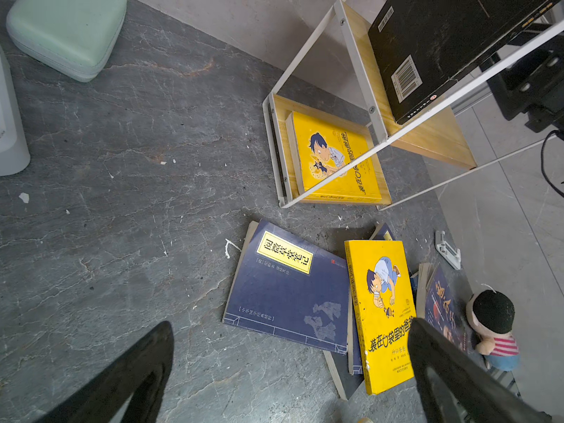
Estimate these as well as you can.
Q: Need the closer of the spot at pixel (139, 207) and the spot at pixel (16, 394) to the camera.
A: Out of the spot at pixel (139, 207) and the spot at pixel (16, 394), closest to the camera is the spot at pixel (16, 394).
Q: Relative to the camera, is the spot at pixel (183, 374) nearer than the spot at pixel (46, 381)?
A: No.
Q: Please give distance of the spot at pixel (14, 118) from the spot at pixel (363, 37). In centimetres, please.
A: The spot at pixel (363, 37) lies at a distance from the spot at pixel (14, 118) of about 38.5 cm.
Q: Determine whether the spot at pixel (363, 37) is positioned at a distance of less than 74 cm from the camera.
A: Yes.
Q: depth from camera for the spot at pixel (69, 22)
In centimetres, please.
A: In this image, the depth of the spot at pixel (69, 22) is roughly 26.6 cm.
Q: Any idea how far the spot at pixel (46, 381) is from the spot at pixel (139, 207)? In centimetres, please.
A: Taking depth into account, the spot at pixel (46, 381) and the spot at pixel (139, 207) are 16.0 cm apart.
